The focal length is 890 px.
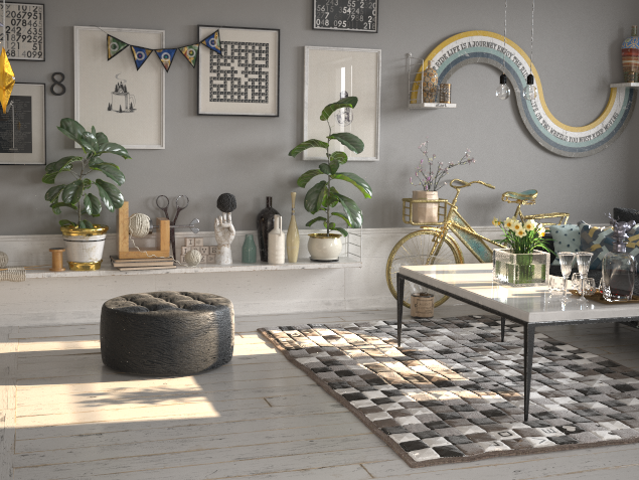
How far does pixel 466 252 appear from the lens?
681cm

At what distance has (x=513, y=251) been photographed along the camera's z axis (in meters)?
4.67

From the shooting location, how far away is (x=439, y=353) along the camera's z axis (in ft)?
17.0

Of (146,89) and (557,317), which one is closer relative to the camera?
(557,317)

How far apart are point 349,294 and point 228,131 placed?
149 centimetres

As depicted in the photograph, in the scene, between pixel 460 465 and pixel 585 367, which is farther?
pixel 585 367

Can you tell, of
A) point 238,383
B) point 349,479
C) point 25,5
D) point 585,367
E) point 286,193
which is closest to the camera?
point 349,479

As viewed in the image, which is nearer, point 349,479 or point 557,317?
point 349,479

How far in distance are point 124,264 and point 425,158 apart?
236 centimetres

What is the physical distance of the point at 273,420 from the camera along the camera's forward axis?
4.00m

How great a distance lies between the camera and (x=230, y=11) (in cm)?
604

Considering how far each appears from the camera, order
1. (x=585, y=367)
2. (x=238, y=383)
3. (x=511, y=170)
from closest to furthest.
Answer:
(x=238, y=383) → (x=585, y=367) → (x=511, y=170)

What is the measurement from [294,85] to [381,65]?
680mm

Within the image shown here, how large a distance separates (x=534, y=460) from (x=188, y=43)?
371 cm

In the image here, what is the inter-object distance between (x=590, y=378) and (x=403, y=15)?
9.98ft

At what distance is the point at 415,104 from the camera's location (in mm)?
6411

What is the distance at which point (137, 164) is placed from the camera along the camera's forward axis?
5964 mm

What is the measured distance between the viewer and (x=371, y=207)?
6.53m

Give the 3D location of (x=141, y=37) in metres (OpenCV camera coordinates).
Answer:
(-1.18, -1.34, 5.86)

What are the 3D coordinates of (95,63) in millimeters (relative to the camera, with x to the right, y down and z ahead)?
(-1465, -1150, 5781)

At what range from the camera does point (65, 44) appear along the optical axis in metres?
5.73

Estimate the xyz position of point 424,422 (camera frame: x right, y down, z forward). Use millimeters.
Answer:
(459, 798, 3937)

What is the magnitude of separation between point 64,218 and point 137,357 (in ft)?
5.32
